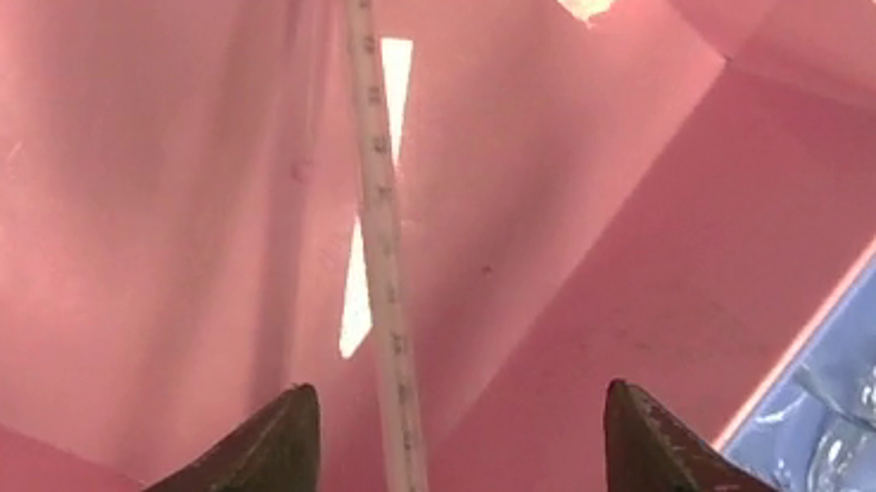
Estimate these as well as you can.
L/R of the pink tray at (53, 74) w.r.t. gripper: left
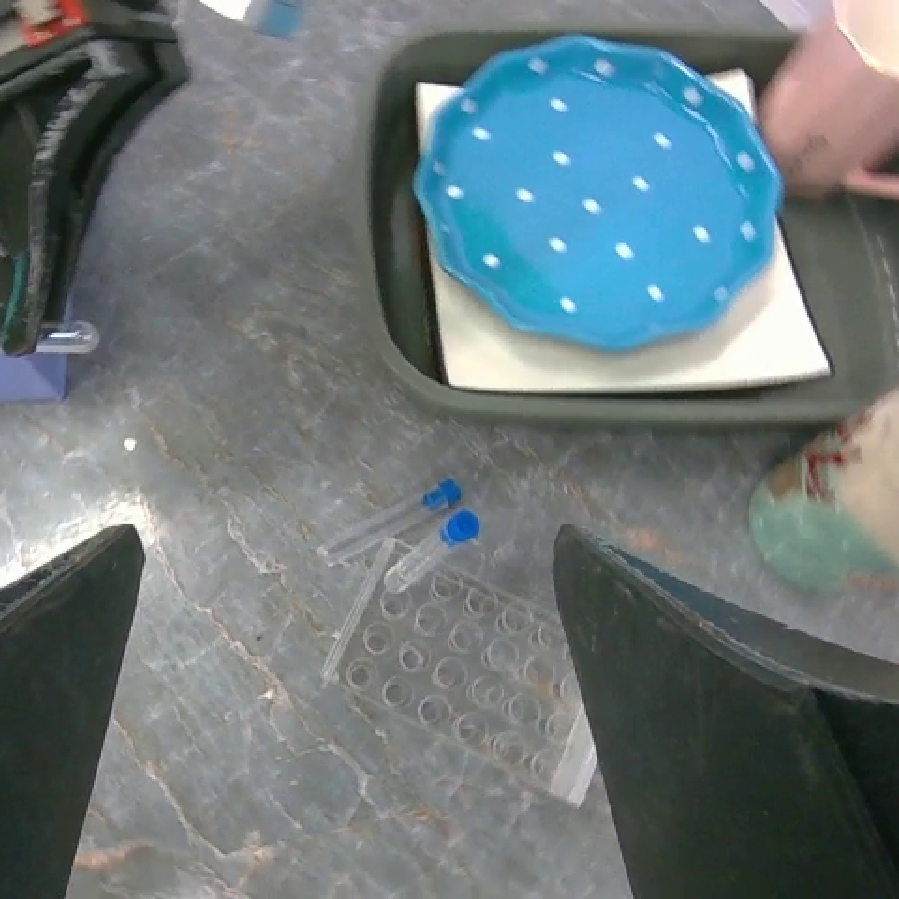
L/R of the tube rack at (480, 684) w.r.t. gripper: right
